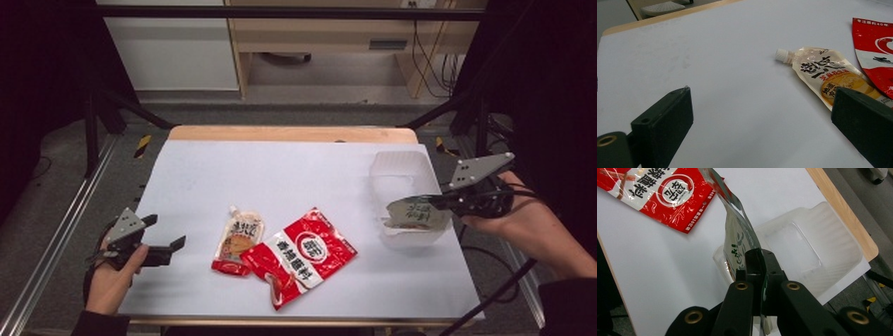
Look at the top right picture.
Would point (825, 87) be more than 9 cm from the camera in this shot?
Yes.

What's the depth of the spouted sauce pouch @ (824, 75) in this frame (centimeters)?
Maybe 20.5 cm.

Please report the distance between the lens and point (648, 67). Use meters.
Roughly 0.243 m from the viewpoint.

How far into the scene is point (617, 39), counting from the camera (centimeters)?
Its depth is about 30.1 cm.

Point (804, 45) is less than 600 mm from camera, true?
Yes.

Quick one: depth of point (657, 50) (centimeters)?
Its depth is about 27.5 cm.

